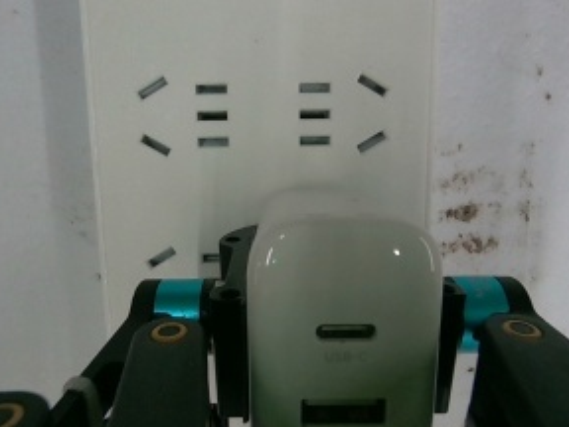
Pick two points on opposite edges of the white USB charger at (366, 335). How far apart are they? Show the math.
Actual size ≈ 3.1 cm
Opposite edges: (247, 335), (439, 335)
Size in the image = 439 − 247 = 192 px
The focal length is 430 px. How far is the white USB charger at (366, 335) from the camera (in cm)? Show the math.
Depth = focal length × actual size / size in the image = 430 × 3.1 / 192 = 6.9 cm
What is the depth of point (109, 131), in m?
0.106
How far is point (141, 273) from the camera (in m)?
0.111
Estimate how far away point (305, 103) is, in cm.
10.6
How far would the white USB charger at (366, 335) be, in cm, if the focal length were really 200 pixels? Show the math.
Depth = focal length × actual size / size in the image = 200 × 3.1 / 192 = 3.2 cm
